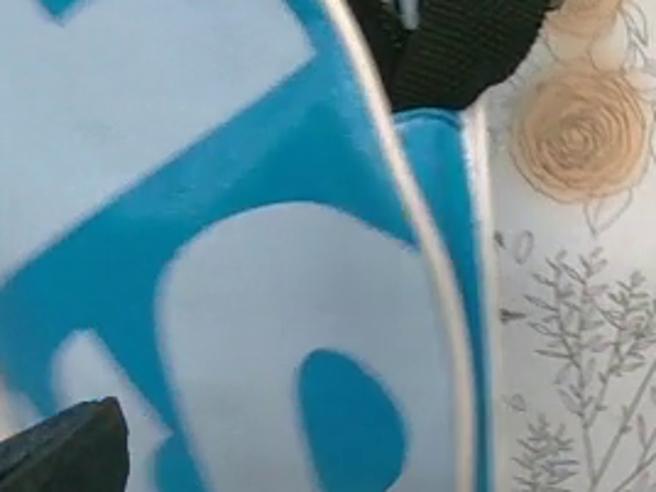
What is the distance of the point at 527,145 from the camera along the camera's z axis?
0.30 m

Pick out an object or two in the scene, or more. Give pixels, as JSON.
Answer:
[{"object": "bag", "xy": [118, 152]}]

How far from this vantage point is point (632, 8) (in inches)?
11.43

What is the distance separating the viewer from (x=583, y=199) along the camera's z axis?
29.8 cm

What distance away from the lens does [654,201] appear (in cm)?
29.0

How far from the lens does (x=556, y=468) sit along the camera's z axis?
304 millimetres

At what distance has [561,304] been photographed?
30.1 cm
